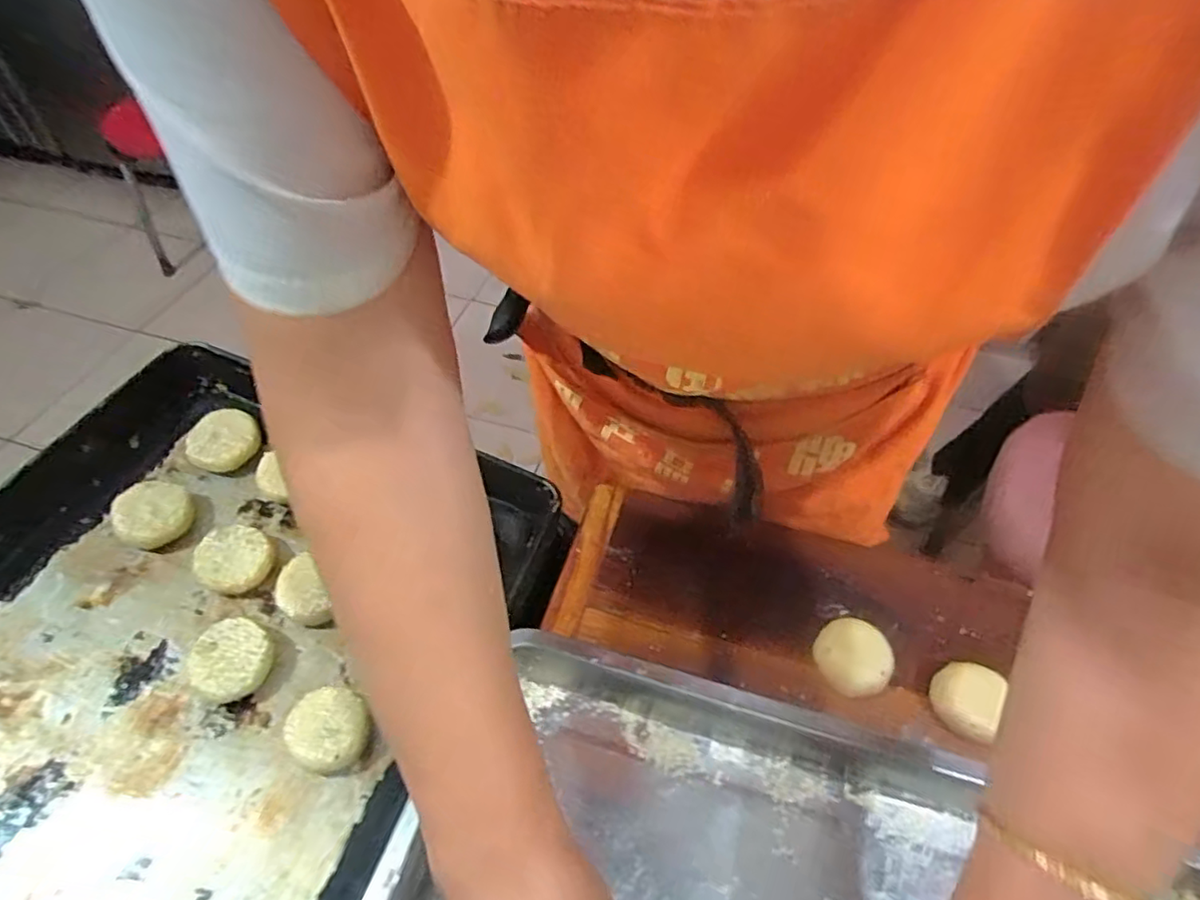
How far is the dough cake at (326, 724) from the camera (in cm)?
45.0
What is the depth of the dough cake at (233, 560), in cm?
51.8
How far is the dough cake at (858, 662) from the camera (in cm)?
47.8
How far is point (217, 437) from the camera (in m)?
0.570
